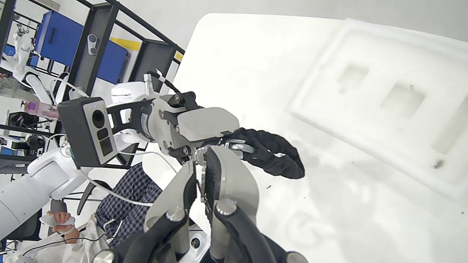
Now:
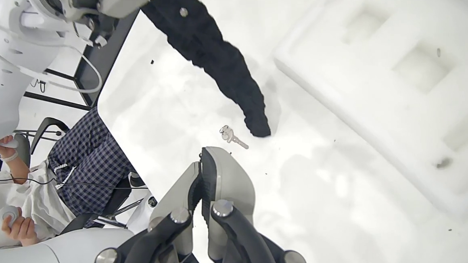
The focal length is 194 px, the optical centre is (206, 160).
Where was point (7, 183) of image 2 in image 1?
[61, 244]
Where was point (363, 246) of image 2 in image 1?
[399, 241]
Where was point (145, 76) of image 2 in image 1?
hidden
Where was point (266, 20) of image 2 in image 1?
[276, 83]
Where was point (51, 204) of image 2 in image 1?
hidden
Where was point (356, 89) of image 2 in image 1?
[358, 123]
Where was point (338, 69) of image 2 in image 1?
[341, 112]
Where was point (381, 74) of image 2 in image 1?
[373, 110]
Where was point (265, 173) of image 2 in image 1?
[303, 197]
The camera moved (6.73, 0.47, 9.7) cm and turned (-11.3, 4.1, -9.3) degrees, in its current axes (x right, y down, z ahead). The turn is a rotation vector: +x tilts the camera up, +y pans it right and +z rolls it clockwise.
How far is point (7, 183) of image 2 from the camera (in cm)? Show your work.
Same point in image 1: (61, 244)
Lens distortion: too large to triangulate
Estimated depth ~ 77.0 cm
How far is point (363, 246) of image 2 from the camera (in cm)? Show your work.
Same point in image 1: (399, 241)
Lens distortion: too large to triangulate
Estimated depth ~ 25.6 cm
